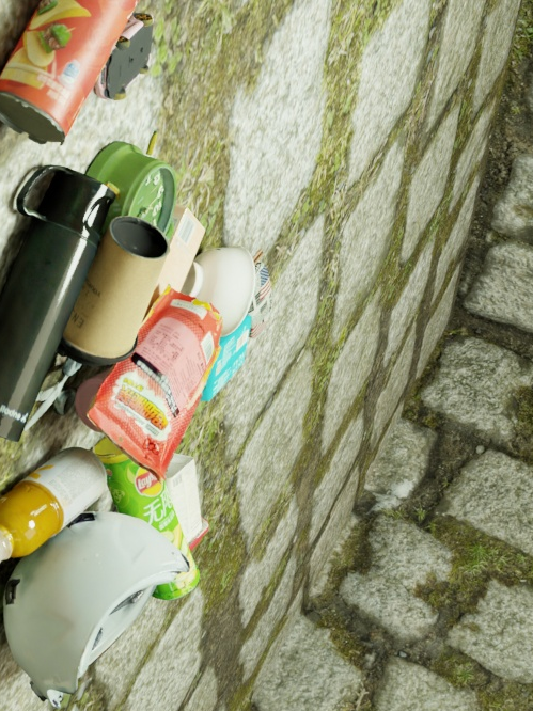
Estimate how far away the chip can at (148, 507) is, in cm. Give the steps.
Edges: (106, 438), (172, 599)
Actual size parallel to the image plane ≈ 21.6 cm
Apparent size = √((172 − 106)² + (599 − 438)²) = 174 px
Focal length ≈ 980 px
Depth = focal length × actual size / apparent size = 980 × 21.6 / 174 = 121.7 cm
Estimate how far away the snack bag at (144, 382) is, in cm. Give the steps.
Edges: (217, 311), (114, 444)
Actual size parallel to the image plane ≈ 18.6 cm
Apparent size = √((217 − 114)² + (444 − 311)²) = 168 px
Depth = focal length × actual size / apparent size = 980 × 18.6 / 168 = 108.5 cm
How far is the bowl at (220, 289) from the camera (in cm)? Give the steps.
Edges: (220, 247), (220, 335)
Actual size parallel to the image plane ≈ 11.0 cm
Apparent size = 335 − 247 = 88 px
Depth = focal length × actual size / apparent size = 980 × 11.0 / 88 = 122.5 cm
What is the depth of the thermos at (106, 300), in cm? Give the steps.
Edges: (145, 221), (89, 364)
Actual size parallel to the image plane ≈ 14.8 cm
Apparent size = √((145 − 89)² + (364 − 221)²) = 154 px
Depth = focal length × actual size / apparent size = 980 × 14.8 / 154 = 94.2 cm
